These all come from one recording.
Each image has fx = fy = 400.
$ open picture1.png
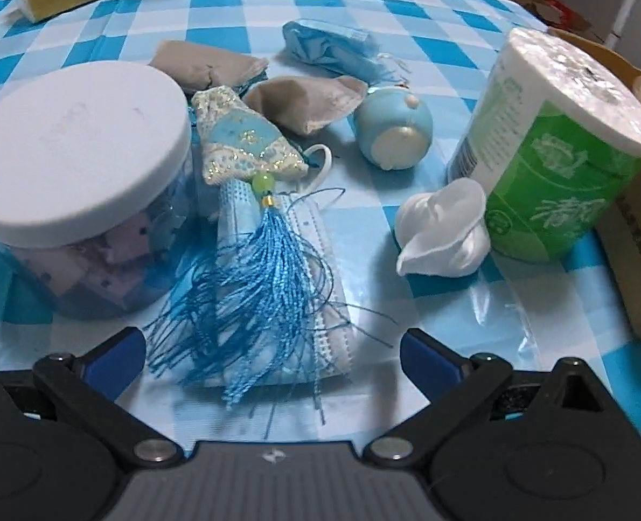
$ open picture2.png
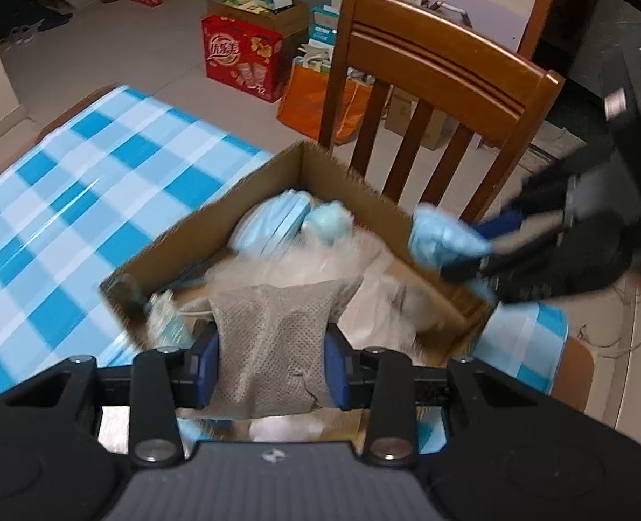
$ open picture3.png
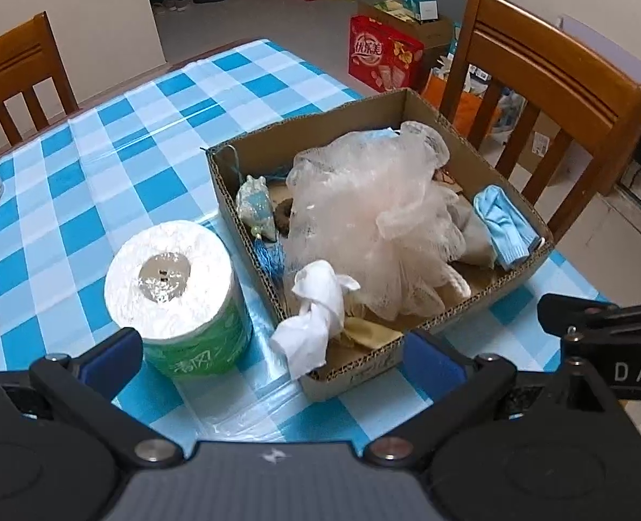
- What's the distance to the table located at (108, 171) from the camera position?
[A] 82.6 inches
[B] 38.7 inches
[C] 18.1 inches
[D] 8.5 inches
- [C] 18.1 inches
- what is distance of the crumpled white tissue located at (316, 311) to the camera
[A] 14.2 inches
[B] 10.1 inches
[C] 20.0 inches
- [B] 10.1 inches
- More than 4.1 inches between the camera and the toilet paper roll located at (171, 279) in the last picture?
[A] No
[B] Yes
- [B] Yes
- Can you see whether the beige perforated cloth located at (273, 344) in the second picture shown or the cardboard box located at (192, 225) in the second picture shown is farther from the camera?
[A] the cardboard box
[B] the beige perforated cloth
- [A] the cardboard box
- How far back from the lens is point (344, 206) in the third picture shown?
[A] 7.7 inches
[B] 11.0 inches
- [B] 11.0 inches
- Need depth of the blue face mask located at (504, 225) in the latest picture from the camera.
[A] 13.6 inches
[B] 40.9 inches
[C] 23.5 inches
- [A] 13.6 inches
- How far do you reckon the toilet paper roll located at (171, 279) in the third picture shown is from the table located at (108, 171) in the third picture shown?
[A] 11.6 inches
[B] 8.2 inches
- [A] 11.6 inches
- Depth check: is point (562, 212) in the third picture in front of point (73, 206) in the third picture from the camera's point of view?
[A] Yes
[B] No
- [B] No
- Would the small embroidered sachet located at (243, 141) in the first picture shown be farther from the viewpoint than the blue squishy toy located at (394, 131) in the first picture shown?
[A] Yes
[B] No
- [B] No
